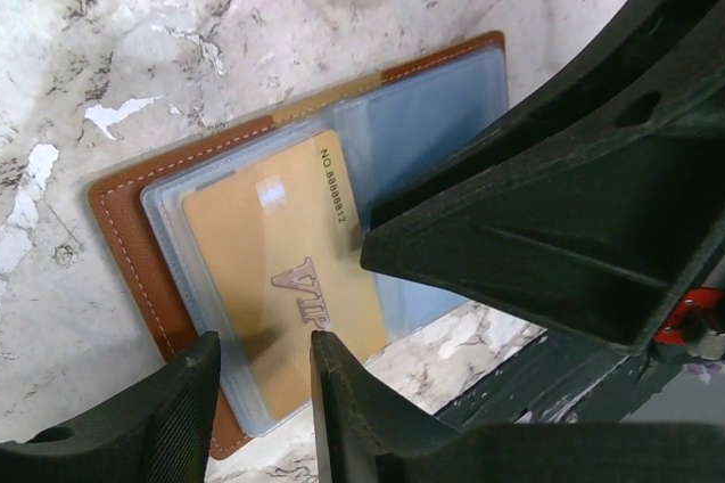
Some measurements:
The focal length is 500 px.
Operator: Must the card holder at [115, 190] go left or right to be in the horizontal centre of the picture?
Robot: right
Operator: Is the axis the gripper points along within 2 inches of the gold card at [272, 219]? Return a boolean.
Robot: true
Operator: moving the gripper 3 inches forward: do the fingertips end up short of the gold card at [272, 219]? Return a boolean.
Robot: false
